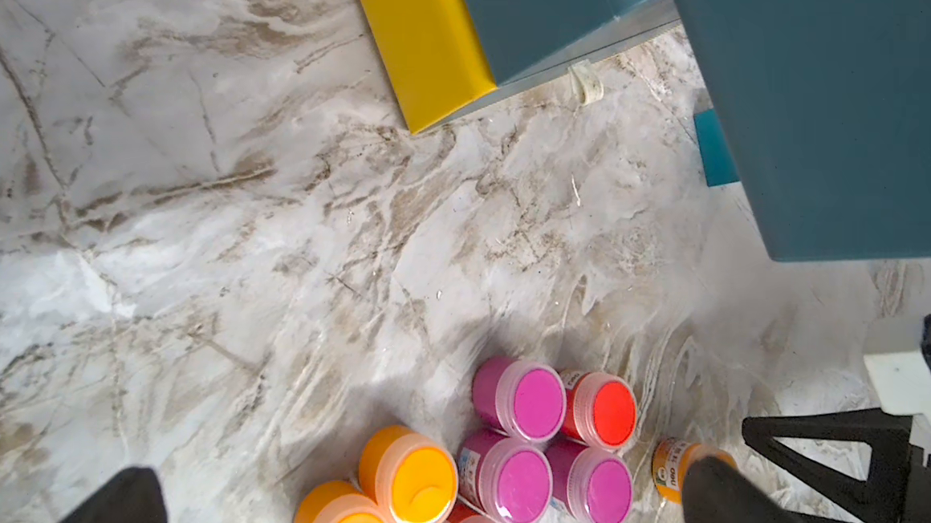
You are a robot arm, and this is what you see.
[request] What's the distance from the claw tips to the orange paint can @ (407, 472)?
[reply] 13.9 centimetres
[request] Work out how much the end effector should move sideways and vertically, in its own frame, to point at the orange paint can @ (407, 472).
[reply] left 0.6 centimetres and down 11.0 centimetres
